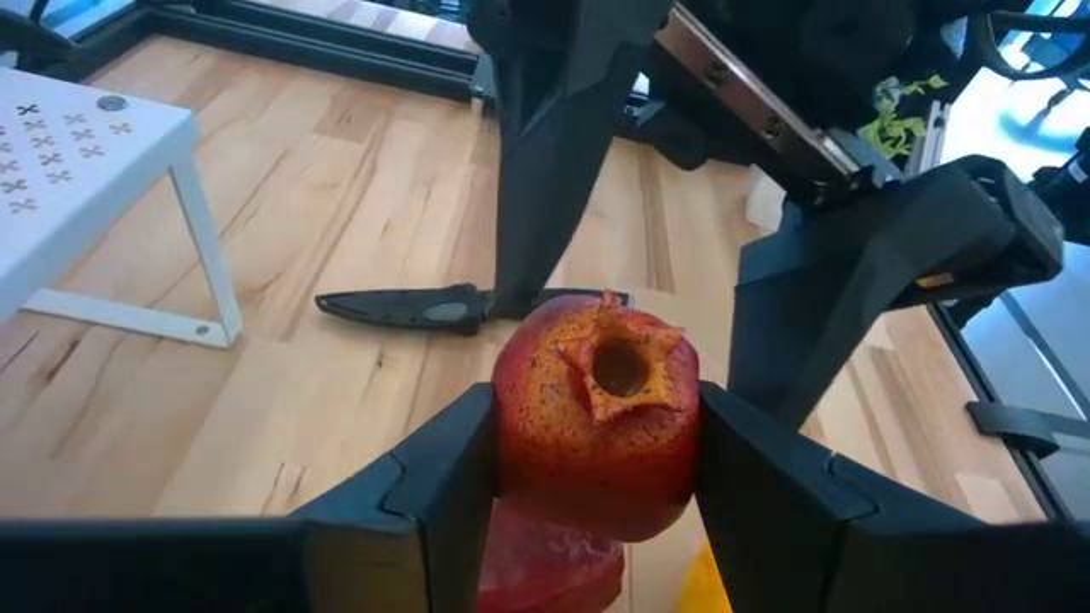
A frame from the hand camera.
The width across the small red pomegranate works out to three centimetres.
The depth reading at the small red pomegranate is ten centimetres.
